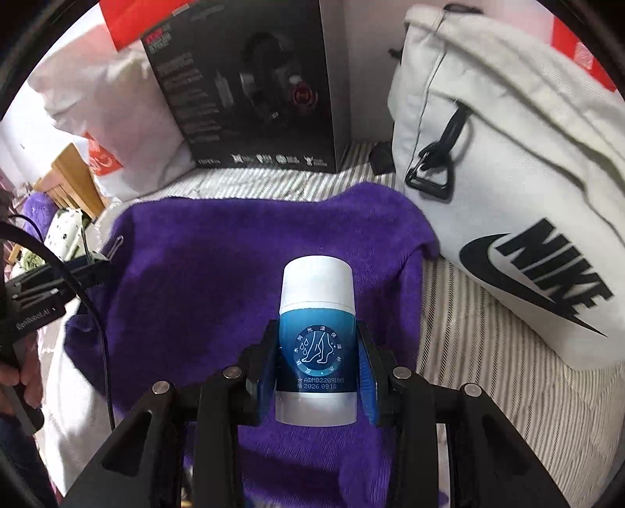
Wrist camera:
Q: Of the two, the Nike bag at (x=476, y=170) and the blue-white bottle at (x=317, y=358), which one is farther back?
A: The Nike bag.
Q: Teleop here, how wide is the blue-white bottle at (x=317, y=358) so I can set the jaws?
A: 1.3 in.
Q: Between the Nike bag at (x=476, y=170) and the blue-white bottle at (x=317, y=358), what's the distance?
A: 5.3 in.
